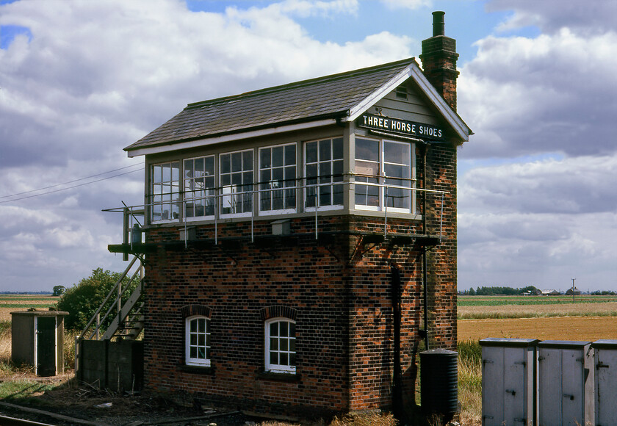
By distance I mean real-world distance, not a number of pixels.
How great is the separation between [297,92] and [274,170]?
2.69 meters

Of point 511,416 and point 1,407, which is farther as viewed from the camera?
point 1,407

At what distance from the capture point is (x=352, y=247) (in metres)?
14.3

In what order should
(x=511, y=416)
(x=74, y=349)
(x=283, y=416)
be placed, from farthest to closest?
(x=74, y=349), (x=283, y=416), (x=511, y=416)

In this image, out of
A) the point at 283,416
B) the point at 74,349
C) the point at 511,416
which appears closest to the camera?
the point at 511,416

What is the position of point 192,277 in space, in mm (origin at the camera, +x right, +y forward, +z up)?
(-2805, 17266, -1558)

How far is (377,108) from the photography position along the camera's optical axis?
49.7ft

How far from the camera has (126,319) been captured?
21.0 m

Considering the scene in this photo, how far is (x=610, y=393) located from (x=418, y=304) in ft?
15.5

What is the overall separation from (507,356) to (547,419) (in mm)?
1238

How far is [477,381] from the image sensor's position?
17.7 meters

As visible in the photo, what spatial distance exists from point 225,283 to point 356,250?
370 centimetres

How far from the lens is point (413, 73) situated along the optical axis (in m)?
15.6

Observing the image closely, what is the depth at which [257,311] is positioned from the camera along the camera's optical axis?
15.8m

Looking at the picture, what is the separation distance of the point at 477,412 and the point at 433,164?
5.55 metres

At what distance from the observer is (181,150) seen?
17.8 meters

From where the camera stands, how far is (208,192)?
17375 mm

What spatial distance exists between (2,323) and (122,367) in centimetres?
1379

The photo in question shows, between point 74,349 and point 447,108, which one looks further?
point 74,349

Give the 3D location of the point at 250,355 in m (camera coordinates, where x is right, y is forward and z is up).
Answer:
(-1.28, 15.81, -3.17)

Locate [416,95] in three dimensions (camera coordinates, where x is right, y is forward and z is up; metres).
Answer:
(2.46, 16.16, 2.66)

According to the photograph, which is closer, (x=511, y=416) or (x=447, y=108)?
(x=511, y=416)

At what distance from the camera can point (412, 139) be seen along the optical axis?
15.7 metres
